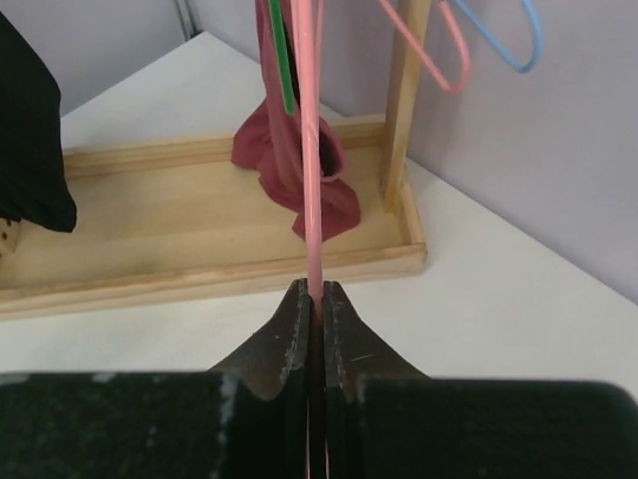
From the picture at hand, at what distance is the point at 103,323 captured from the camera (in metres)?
0.548

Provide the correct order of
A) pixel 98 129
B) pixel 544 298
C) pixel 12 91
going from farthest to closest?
pixel 98 129 → pixel 544 298 → pixel 12 91

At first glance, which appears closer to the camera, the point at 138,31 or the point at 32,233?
the point at 32,233

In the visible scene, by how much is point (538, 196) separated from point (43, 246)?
635mm

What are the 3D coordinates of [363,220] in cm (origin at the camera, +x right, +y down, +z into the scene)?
(5.6, -2.4, 59.1)

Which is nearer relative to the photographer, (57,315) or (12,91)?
(12,91)

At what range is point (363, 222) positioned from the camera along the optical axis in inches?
23.13

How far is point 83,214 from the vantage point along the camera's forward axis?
2.029ft

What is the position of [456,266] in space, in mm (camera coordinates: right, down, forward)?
(170, 34, 570)

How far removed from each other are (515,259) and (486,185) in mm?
112

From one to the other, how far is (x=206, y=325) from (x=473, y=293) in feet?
1.052

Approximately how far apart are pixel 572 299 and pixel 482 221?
5.56 inches

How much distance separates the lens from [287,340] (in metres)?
0.098

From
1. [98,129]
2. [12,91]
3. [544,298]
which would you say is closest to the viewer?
[12,91]

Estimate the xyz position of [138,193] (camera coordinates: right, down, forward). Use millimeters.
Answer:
(-246, -63, 631)

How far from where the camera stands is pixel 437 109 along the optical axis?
598 millimetres

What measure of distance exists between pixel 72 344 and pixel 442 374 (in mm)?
430

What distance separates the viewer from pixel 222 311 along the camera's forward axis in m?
0.552

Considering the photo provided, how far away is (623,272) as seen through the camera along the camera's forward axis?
0.550 m

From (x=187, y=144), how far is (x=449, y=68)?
356 millimetres

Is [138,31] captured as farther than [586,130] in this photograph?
Yes

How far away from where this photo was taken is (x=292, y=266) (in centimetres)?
53.5

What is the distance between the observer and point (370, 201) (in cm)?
60.9
